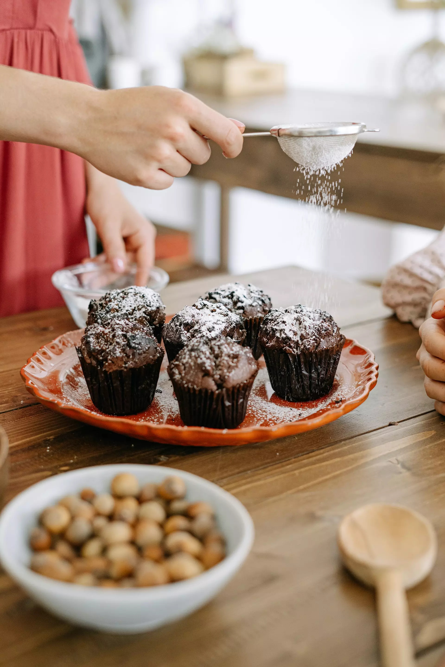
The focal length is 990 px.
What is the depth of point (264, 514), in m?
0.680
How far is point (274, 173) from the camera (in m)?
1.705
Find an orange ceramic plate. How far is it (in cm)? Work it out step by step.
Pixel: (165, 411)
Edges: (29, 390), (359, 403)
Apparent size = √((359 − 29)² + (403 − 390)²) = 330 px
True size ≈ 27.2 cm
Distance from the camera = focal length × true size / apparent size = 990 × 27.2 / 330 = 81.6 cm
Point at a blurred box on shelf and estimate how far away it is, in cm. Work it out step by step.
Pixel: (233, 74)
Edges: (184, 70), (284, 78)
Apparent size = √((284 − 184)² + (78 − 70)²) = 100 px
True size ≈ 20.8 cm
Distance from the camera = focal length × true size / apparent size = 990 × 20.8 / 100 = 205.9 cm
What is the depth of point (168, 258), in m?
2.127
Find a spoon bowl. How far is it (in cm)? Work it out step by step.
Pixel: (387, 543)
Edges: (338, 536), (436, 551)
Apparent size = √((436 − 338)² + (551 − 536)²) = 99 px
True size ≈ 6.4 cm
Distance from the camera = focal length × true size / apparent size = 990 × 6.4 / 99 = 64.0 cm
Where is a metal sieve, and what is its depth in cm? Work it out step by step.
Pixel: (316, 141)
Edges: (244, 136), (379, 130)
Apparent size = √((379 − 244)² + (136 − 130)²) = 135 px
True size ≈ 11.9 cm
Distance from the camera = focal length × true size / apparent size = 990 × 11.9 / 135 = 87.3 cm
